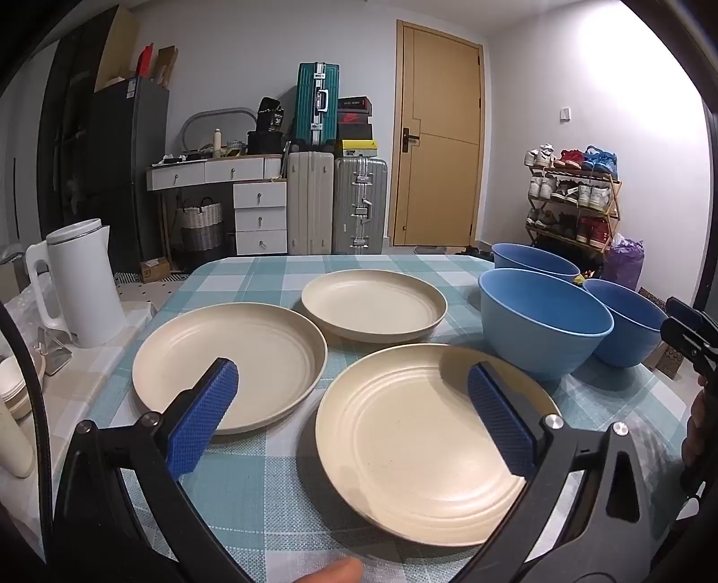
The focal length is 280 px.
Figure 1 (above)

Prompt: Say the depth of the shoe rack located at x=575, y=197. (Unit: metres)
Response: 1.31 m.

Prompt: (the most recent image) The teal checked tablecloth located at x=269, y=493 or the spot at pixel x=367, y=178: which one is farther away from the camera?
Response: The spot at pixel x=367, y=178.

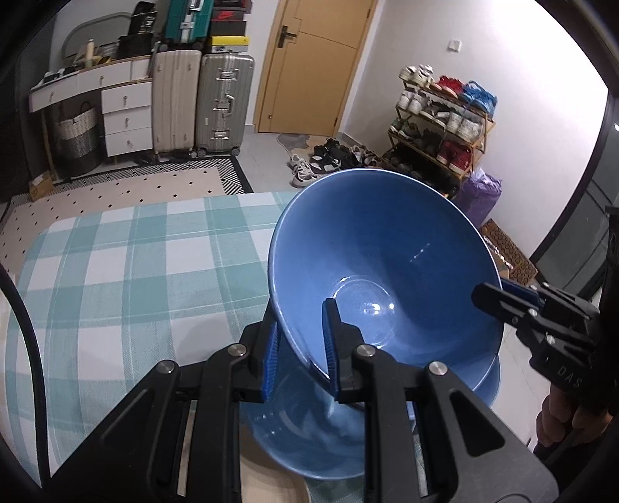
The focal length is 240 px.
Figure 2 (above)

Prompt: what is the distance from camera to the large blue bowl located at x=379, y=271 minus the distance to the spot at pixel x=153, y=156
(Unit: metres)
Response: -1.35 m.

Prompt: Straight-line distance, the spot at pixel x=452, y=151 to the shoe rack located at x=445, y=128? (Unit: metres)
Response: 0.17 m.

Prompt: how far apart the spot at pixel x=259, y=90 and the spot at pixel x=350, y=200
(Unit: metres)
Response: 2.53 m.

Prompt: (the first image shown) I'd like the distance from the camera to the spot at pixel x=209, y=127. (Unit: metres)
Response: 2.05 m.

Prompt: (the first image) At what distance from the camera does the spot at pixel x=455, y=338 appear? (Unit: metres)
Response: 0.37 m.

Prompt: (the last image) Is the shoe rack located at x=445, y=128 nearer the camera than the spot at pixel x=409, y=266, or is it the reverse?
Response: The spot at pixel x=409, y=266.

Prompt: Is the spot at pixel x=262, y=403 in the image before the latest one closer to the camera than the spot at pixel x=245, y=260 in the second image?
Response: Yes.

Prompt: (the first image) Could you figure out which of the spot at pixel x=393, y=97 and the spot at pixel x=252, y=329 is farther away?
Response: The spot at pixel x=393, y=97.

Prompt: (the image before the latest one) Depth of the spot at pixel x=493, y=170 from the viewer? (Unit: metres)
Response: 2.78 m.

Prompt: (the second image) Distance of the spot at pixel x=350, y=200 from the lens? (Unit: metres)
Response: 0.19 m.

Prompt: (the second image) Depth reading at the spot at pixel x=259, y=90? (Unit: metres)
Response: 2.11 m.

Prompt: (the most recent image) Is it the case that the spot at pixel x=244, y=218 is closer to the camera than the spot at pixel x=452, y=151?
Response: Yes.

